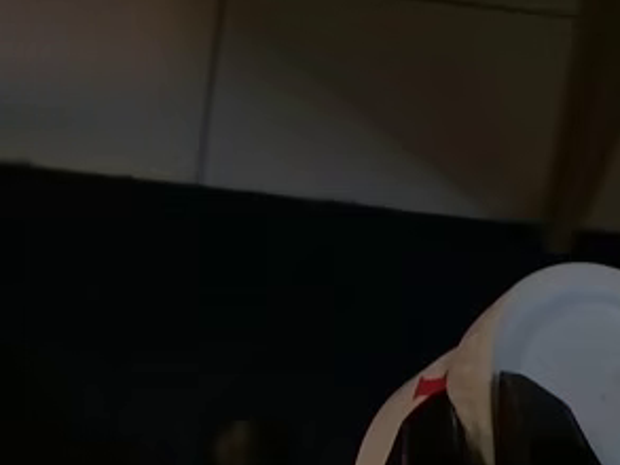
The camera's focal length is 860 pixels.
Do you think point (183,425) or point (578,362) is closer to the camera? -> point (578,362)
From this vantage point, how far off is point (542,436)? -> approximately 8.6 centimeters
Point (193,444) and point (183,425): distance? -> approximately 1.7 centimeters
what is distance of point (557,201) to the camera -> approximately 58.9 centimeters
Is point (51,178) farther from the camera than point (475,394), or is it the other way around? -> point (51,178)
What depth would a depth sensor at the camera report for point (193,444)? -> approximately 66.4 centimeters
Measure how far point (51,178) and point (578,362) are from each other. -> approximately 62.7 centimeters
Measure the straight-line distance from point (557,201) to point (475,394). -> approximately 51.4 centimeters
